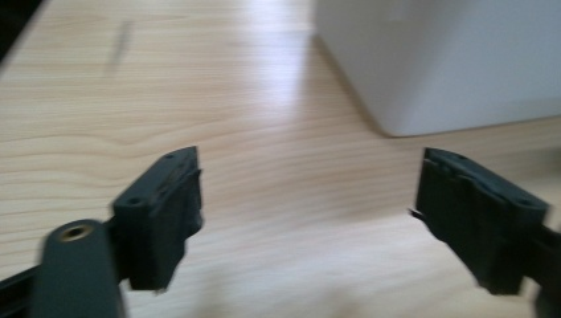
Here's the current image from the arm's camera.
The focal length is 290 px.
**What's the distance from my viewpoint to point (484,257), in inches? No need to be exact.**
Roughly 3 in.

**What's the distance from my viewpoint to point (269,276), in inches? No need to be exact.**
Roughly 5 in.

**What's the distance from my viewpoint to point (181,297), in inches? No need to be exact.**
Roughly 5 in.

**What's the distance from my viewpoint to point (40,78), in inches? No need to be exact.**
Roughly 8 in.

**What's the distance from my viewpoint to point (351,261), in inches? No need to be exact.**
Roughly 5 in.

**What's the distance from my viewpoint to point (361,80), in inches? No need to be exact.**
Roughly 8 in.

